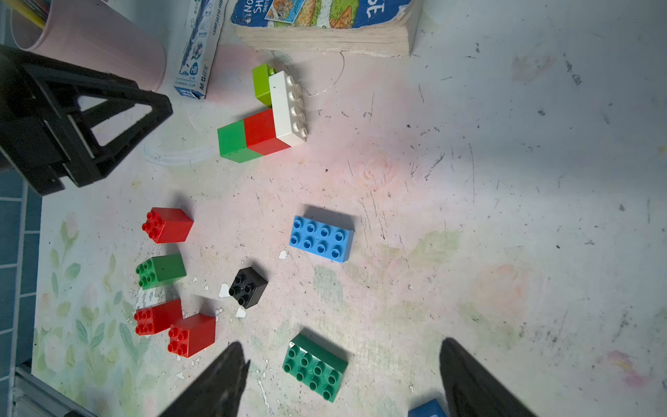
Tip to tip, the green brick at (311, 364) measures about 63 millimetres.
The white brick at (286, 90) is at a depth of 256 millimetres.
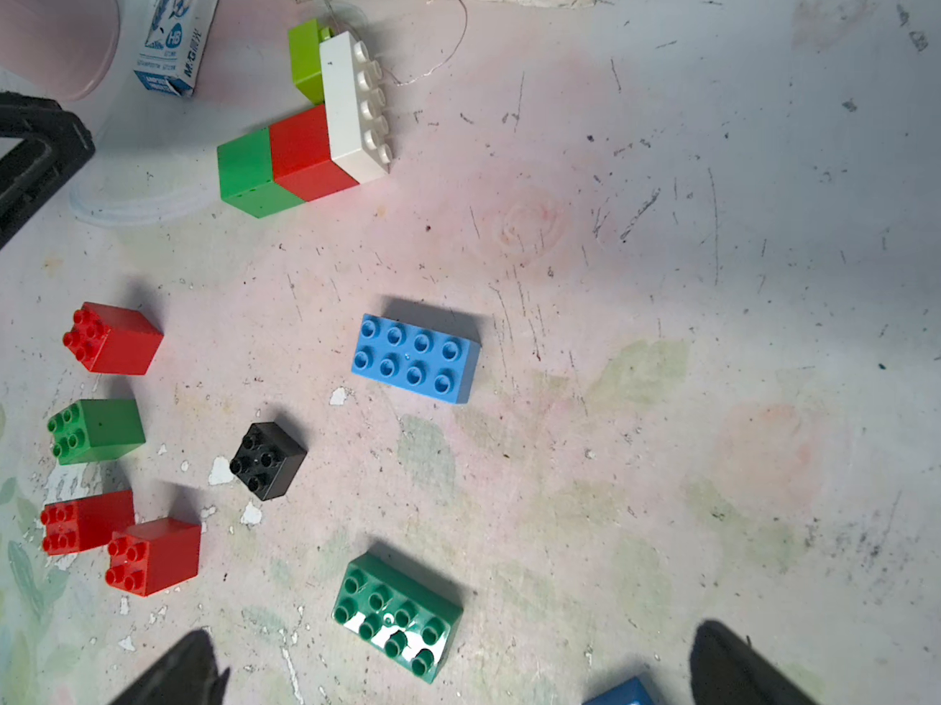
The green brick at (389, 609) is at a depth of 255 millimetres.
